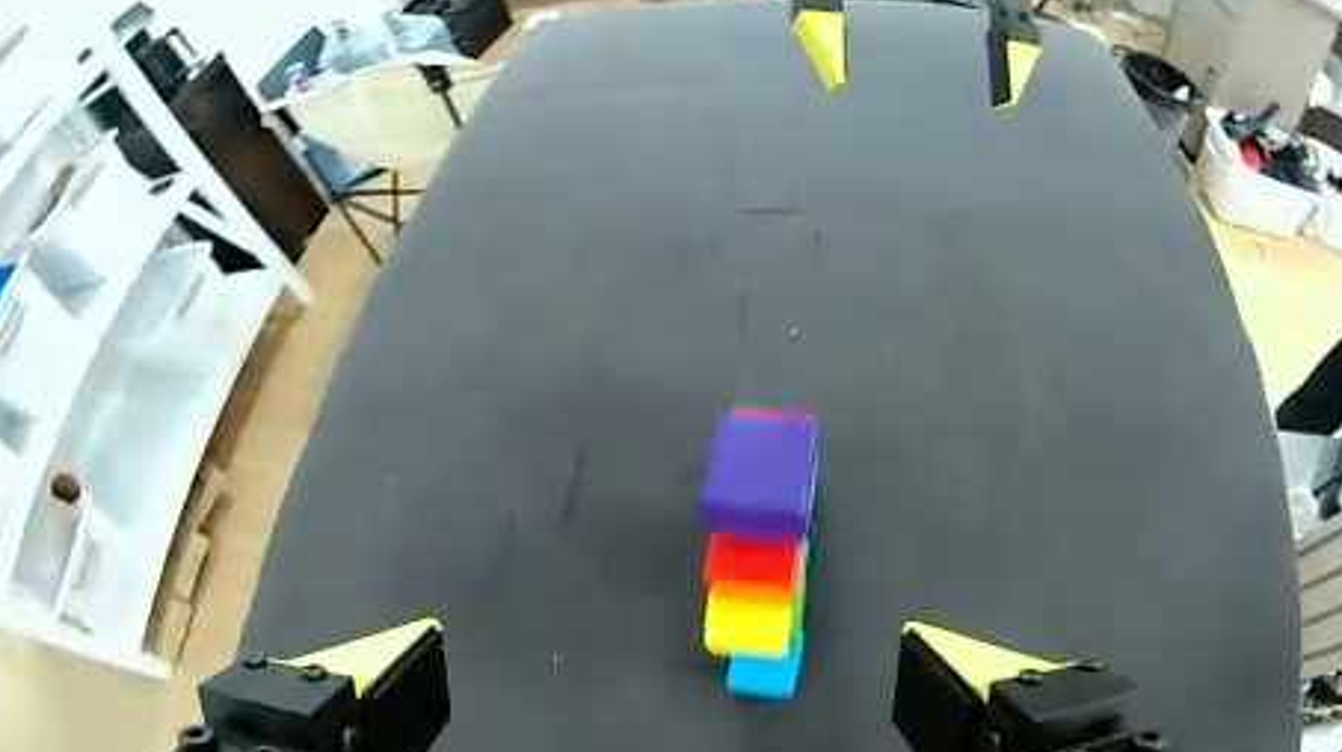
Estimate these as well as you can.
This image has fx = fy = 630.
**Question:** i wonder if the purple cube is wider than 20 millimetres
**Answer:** Yes.

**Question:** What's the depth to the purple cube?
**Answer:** 203 millimetres.

